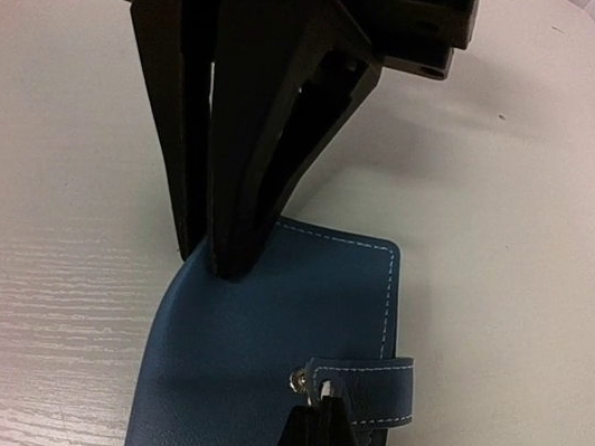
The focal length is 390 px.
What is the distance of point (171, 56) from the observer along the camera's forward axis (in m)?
0.081

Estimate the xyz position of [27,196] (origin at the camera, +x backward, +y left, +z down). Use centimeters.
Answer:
(-12.5, 10.6, -1.1)

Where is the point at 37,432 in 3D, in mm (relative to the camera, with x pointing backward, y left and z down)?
(-91, 84, 66)

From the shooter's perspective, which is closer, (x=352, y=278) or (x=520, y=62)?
(x=352, y=278)

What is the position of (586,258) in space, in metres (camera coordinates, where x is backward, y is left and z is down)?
(-0.176, -0.165, 0.020)

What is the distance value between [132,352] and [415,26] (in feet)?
0.416

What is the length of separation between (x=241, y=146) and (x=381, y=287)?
70 millimetres

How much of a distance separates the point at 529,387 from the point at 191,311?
141 millimetres

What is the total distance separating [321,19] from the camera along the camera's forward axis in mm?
67

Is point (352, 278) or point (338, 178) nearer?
point (352, 278)

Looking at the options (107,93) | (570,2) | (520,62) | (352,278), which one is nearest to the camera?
(352,278)

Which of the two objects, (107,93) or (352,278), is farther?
(107,93)

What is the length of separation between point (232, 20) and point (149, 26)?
25 millimetres

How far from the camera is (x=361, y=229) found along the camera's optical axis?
15.1cm

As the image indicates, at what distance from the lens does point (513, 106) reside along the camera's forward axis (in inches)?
8.72

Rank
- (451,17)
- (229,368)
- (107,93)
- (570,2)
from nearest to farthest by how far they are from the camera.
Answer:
(451,17) < (229,368) < (107,93) < (570,2)

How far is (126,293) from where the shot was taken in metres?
0.120

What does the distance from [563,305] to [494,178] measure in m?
0.076

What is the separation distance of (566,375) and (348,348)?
0.386 ft

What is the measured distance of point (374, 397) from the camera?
0.350 ft

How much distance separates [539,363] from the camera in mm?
140

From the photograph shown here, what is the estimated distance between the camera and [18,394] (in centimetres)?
9.5

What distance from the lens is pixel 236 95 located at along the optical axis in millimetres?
78
